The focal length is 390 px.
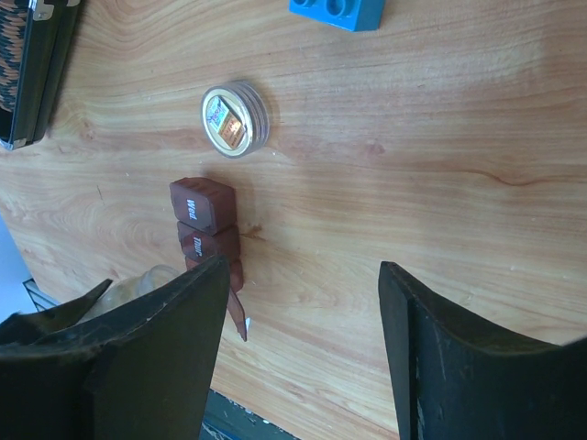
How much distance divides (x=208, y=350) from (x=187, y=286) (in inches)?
1.04

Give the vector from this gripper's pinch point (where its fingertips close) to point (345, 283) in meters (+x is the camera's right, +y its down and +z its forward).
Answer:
(0.027, 0.020, 0.078)

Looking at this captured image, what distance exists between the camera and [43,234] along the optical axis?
55.6 centimetres

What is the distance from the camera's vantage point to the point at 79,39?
297 mm

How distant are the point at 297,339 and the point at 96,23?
10.25 inches

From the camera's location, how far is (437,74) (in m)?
0.15

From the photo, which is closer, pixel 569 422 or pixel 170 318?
pixel 569 422

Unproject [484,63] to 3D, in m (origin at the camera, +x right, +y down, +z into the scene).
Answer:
(0.069, -0.056, 0.137)

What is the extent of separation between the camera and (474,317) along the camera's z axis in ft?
0.28

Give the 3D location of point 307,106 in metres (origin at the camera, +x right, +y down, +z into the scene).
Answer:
(0.007, -0.056, 0.193)

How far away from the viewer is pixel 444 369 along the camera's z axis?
0.07m

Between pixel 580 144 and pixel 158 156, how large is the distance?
0.26 meters

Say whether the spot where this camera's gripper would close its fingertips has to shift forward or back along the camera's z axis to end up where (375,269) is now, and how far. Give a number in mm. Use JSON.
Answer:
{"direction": "forward", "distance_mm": 60}

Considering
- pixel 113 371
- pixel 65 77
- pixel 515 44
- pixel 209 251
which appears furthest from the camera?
pixel 65 77

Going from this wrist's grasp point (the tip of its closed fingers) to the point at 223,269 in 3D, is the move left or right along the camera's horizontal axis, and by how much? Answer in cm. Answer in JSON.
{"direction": "left", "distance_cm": 2.8}

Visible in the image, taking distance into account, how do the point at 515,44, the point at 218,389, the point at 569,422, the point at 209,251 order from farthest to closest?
the point at 218,389 → the point at 209,251 → the point at 515,44 → the point at 569,422

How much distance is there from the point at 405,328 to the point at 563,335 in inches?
4.33

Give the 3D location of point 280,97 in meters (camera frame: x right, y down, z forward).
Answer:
(-0.006, -0.063, 0.201)

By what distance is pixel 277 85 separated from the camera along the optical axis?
20.0 centimetres

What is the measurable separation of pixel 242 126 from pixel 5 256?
0.72m

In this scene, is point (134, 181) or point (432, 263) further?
point (134, 181)

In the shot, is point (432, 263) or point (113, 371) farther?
point (432, 263)

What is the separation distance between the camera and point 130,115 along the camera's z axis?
297mm

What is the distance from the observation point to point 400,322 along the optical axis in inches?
3.99

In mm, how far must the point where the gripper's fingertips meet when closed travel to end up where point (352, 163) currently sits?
66

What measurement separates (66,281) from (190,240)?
0.41 metres

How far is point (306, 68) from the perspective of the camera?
0.18 metres
